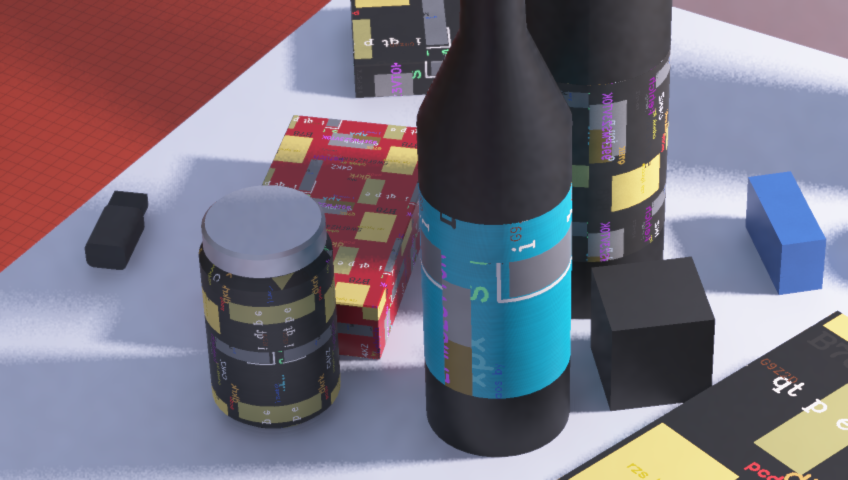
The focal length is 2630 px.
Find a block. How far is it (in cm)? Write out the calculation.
Location: (651, 332)
Opposite edges: (645, 262), (660, 404)
Size in pixels = sqrt((660 - 645)^2 + (404 - 262)^2) = 143 px
Real size: about 7.6 cm
Distance = focal length * real size / size in pixels = 2630 * 7.6 / 143 = 139.8 cm
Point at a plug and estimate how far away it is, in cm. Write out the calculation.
Location: (117, 231)
Opposite edges: (98, 219), (138, 240)
Size in pixels = sqrt((138 - 98)^2 + (240 - 219)^2) = 45 px
Real size: about 2.6 cm
Distance = focal length * real size / size in pixels = 2630 * 2.6 / 45 = 152.0 cm
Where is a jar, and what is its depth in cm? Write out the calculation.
Location: (269, 306)
Opposite edges: (259, 186), (282, 427)
Size in pixels = sqrt((282 - 259)^2 + (427 - 186)^2) = 242 px
Real size: about 12.7 cm
Distance = focal length * real size / size in pixels = 2630 * 12.7 / 242 = 138.0 cm
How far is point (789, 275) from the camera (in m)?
1.45
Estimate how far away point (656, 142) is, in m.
1.40
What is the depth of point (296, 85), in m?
1.64
